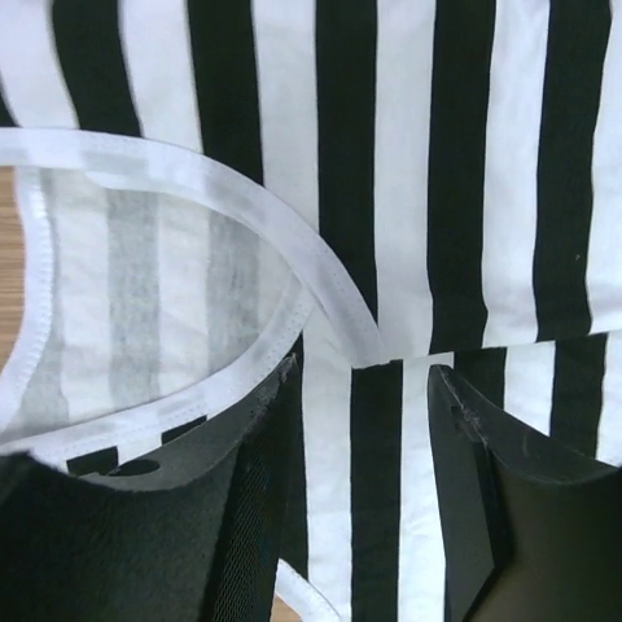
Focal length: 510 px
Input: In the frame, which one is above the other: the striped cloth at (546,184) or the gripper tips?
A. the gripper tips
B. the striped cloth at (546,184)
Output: B. the striped cloth at (546,184)
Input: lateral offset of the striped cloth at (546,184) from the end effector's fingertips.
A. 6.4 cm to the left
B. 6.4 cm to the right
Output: B. 6.4 cm to the right
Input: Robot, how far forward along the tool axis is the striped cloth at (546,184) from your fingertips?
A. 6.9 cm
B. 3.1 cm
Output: A. 6.9 cm
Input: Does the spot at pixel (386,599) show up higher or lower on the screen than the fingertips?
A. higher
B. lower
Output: B. lower
